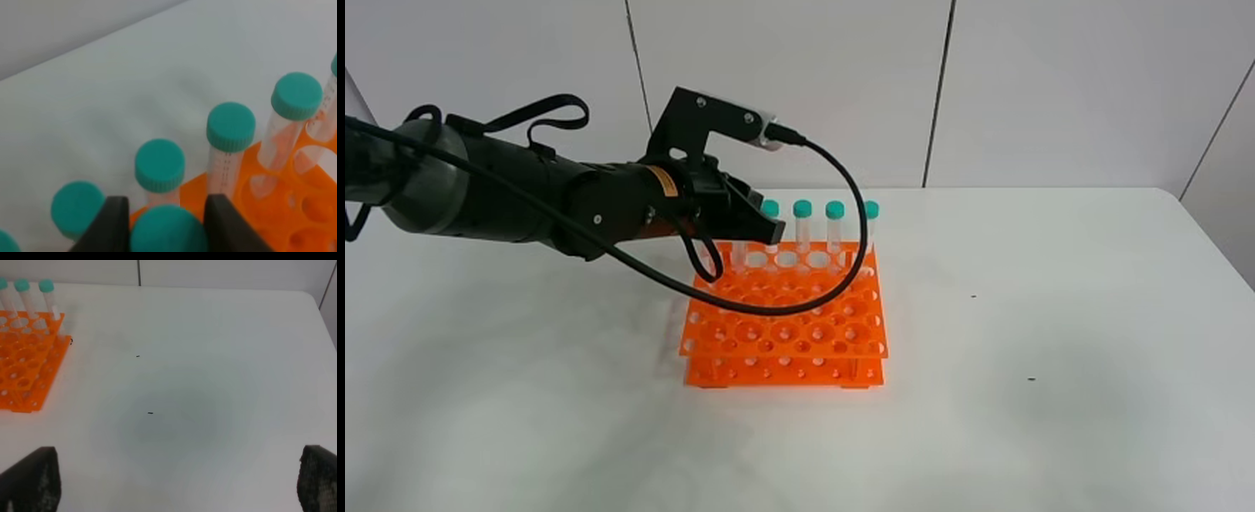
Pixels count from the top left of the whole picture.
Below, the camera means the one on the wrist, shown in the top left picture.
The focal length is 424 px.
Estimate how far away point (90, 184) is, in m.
0.167
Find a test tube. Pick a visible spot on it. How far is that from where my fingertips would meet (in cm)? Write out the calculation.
Where the fingertips would meet: at (167, 226), depth ~ 12.4 cm
Test tube: at (167, 242), depth ~ 10.4 cm
Ahead = object depth - fingertip depth = 10.4 - 12.4 = -2.0 cm
Right of the fingertips ~ 0.0 cm
Down from the fingertips ~ -0.1 cm
Total distance = sqrt(ahead**2 + right**2 + down**2) = sqrt((-2.0)**2 + 0.0**2 + (-0.1)**2) = 2.0 cm
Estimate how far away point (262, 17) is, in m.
0.397
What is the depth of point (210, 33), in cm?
38.4
